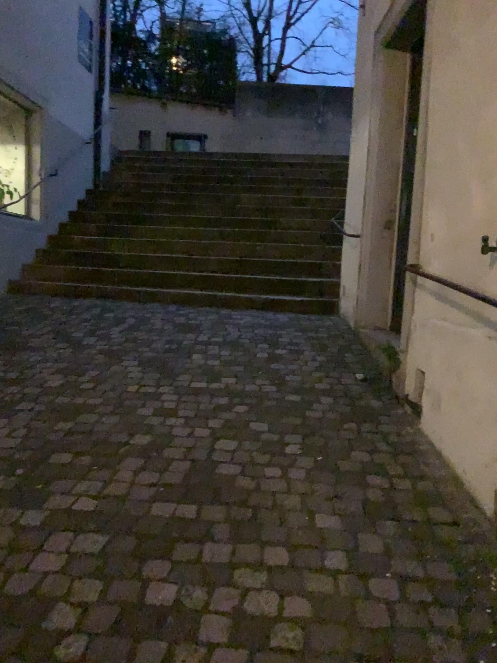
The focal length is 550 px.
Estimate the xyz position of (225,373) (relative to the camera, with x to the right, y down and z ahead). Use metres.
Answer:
(-0.14, 0.30, 3.41)

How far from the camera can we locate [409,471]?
2316 millimetres

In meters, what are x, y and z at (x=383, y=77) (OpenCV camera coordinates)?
(0.97, -1.77, 3.93)

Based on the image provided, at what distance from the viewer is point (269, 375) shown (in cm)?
339

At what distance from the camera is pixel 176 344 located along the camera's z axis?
3943 millimetres

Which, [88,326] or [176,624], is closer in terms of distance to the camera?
[176,624]

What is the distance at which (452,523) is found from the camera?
6.46ft

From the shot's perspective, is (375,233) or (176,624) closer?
(176,624)

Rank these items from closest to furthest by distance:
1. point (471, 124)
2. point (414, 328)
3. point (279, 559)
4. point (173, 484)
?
point (279, 559), point (173, 484), point (471, 124), point (414, 328)

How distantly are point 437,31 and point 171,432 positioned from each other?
2.31 metres

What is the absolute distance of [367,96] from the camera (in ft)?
13.7

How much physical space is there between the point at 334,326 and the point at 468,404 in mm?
2336

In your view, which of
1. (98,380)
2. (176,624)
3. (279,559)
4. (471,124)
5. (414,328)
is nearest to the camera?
(176,624)

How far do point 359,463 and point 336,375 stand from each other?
111 cm

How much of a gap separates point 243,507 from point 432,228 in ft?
5.29

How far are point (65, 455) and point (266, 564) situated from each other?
1.06 metres

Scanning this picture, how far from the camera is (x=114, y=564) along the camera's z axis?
1.68 meters

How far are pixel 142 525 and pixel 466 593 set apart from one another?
104cm

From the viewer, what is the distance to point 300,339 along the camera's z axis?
13.6 feet

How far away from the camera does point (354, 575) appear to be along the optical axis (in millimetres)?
1661

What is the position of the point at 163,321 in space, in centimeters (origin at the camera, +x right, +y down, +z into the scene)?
(-70, -3, 457)

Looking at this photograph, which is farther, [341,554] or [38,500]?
[38,500]

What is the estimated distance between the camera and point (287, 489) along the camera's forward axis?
213 cm
